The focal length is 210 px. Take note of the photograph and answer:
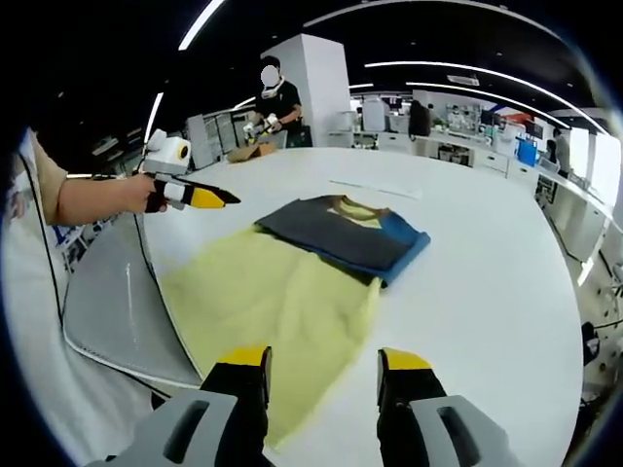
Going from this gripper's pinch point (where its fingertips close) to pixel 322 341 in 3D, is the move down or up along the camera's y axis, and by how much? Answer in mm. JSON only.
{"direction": "down", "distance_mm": 42}

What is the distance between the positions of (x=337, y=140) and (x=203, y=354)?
308.9 centimetres

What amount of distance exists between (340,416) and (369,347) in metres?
0.081

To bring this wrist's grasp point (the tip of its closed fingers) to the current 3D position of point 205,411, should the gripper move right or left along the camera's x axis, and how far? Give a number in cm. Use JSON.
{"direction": "left", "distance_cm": 5.1}

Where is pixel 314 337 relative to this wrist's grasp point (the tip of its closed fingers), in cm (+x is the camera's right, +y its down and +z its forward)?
(-1.6, 3.9, 8.7)

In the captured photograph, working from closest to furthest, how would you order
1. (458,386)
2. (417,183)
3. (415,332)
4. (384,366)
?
(384,366), (458,386), (415,332), (417,183)

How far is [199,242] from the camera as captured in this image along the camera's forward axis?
1.401ft

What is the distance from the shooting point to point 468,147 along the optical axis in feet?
5.106

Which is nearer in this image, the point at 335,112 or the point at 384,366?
the point at 384,366

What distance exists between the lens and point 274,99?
135.4 cm

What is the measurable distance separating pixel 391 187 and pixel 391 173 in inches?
6.15

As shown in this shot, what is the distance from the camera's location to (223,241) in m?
0.401

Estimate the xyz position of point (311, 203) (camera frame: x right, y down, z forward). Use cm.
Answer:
(-1.8, -11.6, 48.8)

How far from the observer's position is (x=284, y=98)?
1363 millimetres

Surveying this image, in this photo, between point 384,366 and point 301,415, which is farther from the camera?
point 301,415

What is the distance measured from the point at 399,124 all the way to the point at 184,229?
2.430 meters

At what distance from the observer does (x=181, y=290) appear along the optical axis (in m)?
0.298

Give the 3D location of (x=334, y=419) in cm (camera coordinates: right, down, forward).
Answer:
(1.3, 15.1, 13.9)

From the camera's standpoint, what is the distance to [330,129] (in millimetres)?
2671

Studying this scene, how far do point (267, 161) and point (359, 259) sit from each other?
3.471 ft

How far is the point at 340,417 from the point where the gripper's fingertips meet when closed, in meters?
0.095

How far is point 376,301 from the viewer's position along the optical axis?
0.783 feet

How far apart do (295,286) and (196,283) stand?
0.183m

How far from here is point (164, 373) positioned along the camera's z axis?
150mm

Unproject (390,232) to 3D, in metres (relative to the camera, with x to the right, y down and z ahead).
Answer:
(0.130, -0.036, 0.359)

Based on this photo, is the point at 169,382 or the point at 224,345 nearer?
the point at 169,382

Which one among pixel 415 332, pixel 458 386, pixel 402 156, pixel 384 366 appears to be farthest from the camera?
pixel 402 156
